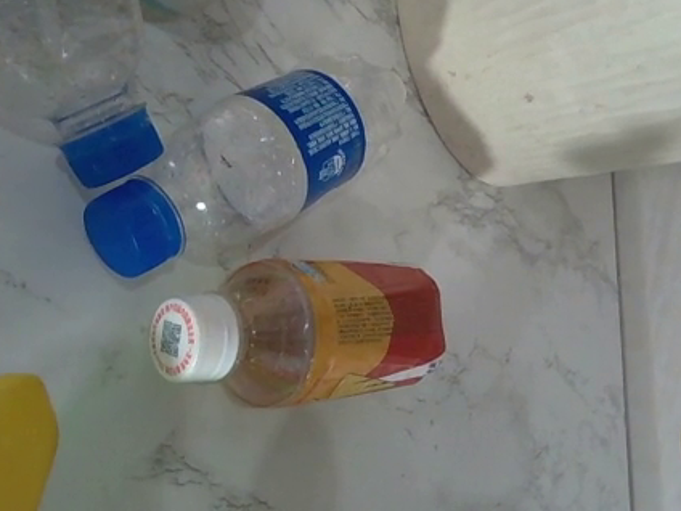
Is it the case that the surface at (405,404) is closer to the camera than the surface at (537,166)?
Yes.
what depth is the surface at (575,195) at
About 63.5 cm from the camera.
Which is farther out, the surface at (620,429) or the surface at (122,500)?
The surface at (620,429) is the more distant one.
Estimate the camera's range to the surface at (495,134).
Looks like 41.2 cm.
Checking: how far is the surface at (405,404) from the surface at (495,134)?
Best guess: 18.4 cm.
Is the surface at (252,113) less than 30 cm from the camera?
Yes.
